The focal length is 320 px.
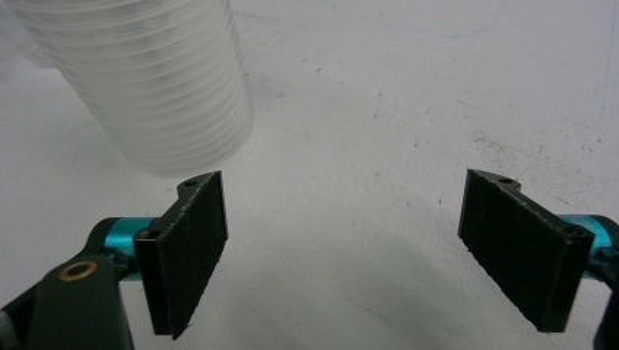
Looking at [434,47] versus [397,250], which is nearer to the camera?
[397,250]

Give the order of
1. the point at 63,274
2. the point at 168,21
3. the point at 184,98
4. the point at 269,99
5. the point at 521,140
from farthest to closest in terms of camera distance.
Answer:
the point at 269,99, the point at 521,140, the point at 184,98, the point at 168,21, the point at 63,274

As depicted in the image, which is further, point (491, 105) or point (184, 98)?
point (491, 105)

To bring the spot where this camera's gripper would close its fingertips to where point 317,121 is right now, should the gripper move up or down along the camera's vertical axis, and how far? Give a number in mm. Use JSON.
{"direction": "up", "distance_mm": 35}

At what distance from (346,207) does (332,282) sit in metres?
0.03

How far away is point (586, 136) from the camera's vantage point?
15.3 centimetres

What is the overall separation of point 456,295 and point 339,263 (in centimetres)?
4.2

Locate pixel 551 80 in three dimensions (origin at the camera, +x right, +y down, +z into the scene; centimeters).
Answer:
(13.7, -5.3, 17.9)

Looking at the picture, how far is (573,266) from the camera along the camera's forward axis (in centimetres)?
6.3

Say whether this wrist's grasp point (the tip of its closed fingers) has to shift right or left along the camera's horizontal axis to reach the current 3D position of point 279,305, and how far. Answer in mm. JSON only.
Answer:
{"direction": "left", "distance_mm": 19}

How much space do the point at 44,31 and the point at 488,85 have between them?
0.661ft

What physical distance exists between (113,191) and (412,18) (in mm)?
223

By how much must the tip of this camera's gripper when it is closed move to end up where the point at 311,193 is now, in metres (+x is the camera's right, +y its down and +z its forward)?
(-0.008, 0.002, 0.028)

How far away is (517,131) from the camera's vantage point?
0.16 m

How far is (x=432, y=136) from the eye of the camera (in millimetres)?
159

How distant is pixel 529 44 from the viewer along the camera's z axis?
203 mm

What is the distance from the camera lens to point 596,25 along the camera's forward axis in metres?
0.21

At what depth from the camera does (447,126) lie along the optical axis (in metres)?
0.16

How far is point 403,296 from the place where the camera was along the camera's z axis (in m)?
0.11

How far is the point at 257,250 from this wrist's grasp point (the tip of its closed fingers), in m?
0.04

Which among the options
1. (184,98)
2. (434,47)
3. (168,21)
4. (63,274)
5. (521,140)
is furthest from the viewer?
(434,47)

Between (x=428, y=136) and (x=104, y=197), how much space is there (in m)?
0.15

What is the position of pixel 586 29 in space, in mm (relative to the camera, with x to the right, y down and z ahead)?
(184, -96, 210)

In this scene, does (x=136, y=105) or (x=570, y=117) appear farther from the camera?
(x=570, y=117)

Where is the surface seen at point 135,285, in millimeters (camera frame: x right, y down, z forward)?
(-53, 34, 97)

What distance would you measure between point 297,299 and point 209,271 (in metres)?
0.04

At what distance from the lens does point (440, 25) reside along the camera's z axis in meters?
0.22
